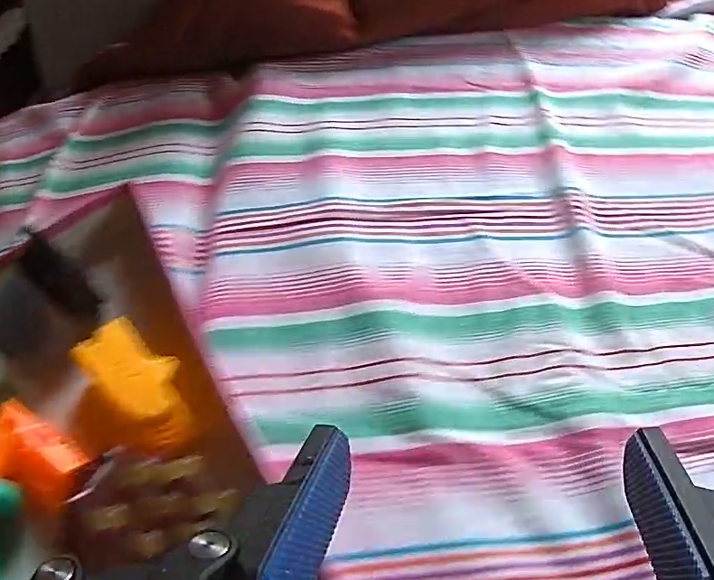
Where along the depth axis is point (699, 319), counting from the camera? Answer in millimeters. around 217 mm
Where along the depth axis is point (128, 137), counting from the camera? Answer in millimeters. around 362 mm
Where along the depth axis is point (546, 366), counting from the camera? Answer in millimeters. around 210 mm
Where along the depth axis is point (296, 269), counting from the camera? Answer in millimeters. around 259 mm
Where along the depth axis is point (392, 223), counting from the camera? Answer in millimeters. around 274 mm
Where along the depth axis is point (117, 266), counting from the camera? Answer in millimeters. around 277 mm
